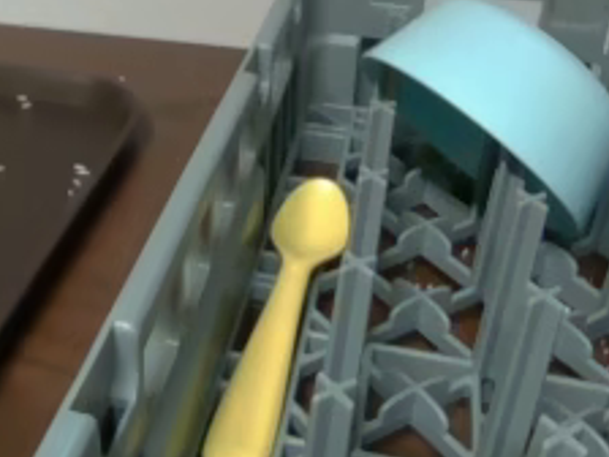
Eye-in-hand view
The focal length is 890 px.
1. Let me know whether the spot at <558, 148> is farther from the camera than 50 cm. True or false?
false
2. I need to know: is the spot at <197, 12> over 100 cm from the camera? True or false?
false
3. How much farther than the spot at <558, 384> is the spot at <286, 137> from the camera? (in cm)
around 11 cm
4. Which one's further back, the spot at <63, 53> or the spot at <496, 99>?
the spot at <63, 53>
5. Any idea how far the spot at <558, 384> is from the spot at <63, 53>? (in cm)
around 40 cm
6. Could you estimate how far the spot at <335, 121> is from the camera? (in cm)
around 50 cm
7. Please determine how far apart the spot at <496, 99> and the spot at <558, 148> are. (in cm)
around 3 cm
